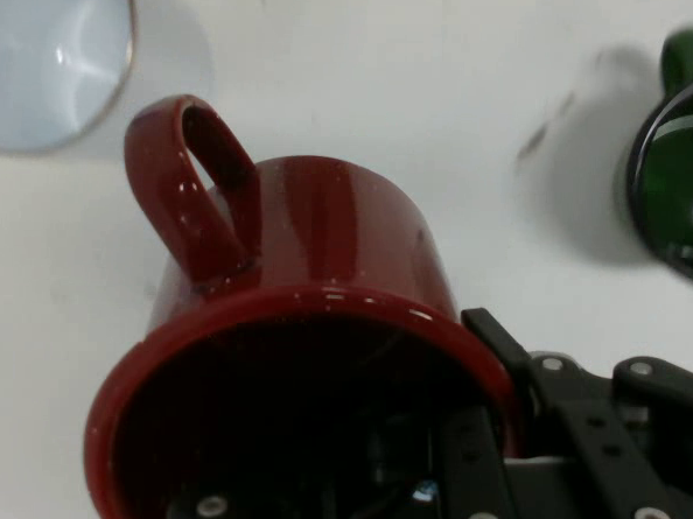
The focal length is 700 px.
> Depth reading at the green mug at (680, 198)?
about 34.5 cm
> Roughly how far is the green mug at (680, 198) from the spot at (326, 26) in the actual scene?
about 20.0 cm
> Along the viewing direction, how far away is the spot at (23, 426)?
about 40.5 cm
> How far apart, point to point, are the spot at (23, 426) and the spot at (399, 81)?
about 28.5 cm
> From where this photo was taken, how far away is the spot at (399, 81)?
about 36.8 cm
